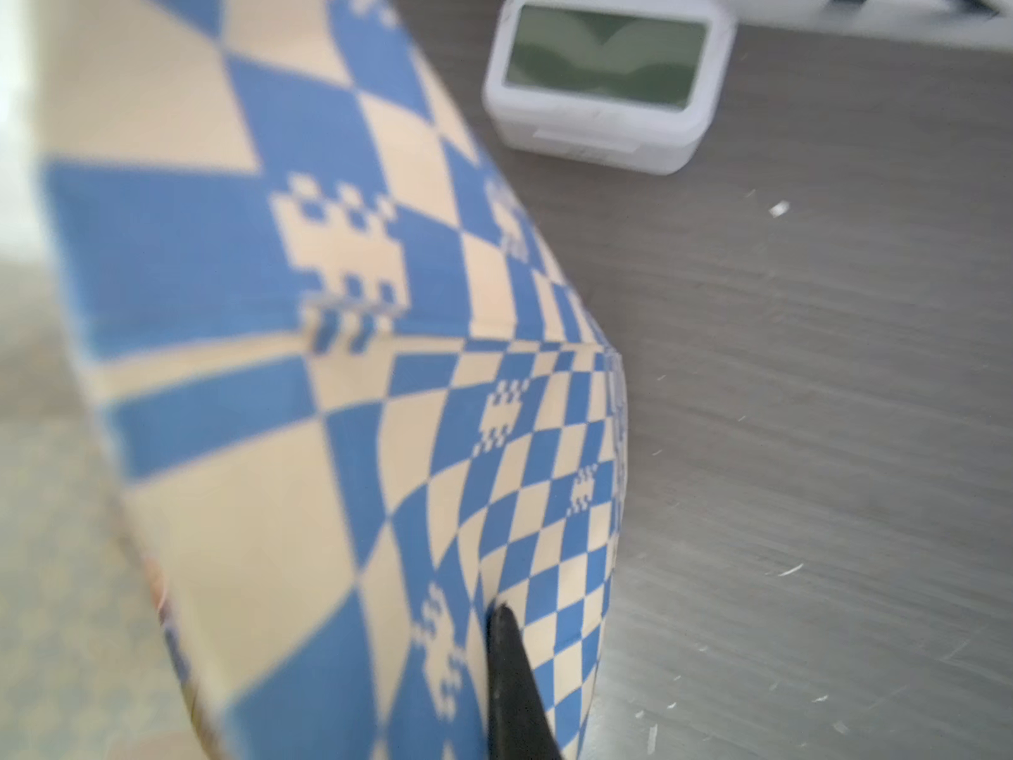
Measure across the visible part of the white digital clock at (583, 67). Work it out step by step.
True size ≈ 13.5 cm
Edge pixels: (492, 51), (719, 92)
Apparent size = √((719 − 492)² + (92 − 51)²) = 231 px
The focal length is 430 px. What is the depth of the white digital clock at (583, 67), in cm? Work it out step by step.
Distance = focal length × true size ÷ apparent size = 430 × 13.5 ÷ 231 = 25.1 cm
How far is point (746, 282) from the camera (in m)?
0.273
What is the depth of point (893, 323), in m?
0.254
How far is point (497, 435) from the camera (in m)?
0.090
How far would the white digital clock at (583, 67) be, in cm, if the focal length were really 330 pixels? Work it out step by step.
Distance = focal length × true size ÷ apparent size = 330 × 13.5 ÷ 231 = 19.3 cm
